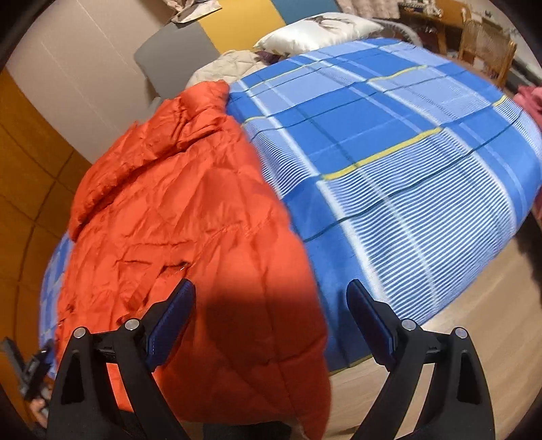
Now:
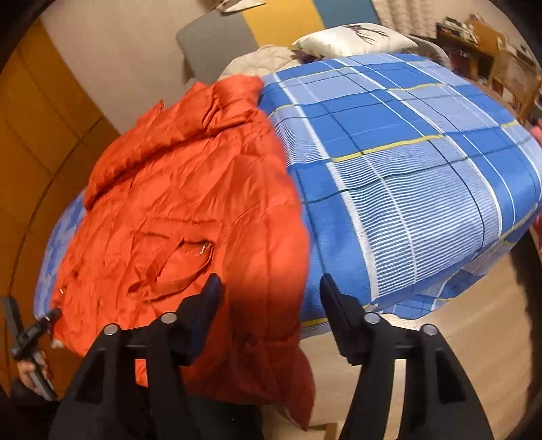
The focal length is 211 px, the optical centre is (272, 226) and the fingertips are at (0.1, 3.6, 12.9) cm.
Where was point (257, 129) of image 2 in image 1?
[227, 138]
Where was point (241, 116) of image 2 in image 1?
[210, 125]
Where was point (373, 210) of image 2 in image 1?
[381, 241]
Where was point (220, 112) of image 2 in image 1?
[188, 124]
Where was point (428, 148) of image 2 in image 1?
[428, 148]
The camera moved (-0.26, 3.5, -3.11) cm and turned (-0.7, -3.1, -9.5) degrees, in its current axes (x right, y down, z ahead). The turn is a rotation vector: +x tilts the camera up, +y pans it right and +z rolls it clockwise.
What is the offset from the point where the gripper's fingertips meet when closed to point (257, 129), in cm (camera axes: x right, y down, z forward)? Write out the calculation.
Match in image 1: (227, 138)
Lens distortion: too large to triangulate
Depth ≈ 23.4 cm
Right of the camera ≈ -1.8 cm
Down from the camera ≈ -11.8 cm
Offset = (right, down, depth) − fingertips = (-1.8, -11.8, 23.4) − (0.1, 3.6, 12.9) = (-1.9, -15.4, 10.5) cm
Between the fingers? no
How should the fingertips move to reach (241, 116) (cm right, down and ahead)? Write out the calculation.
Match in image 1: (210, 125)
Lens distortion: too large to triangulate
Depth ≈ 24.9 cm
Right of the camera ≈ -4.0 cm
Down from the camera ≈ -14.6 cm
Offset = (right, down, depth) − fingertips = (-4.0, -14.6, 24.9) − (0.1, 3.6, 12.9) = (-4.1, -18.2, 12.0) cm
Between the fingers? no
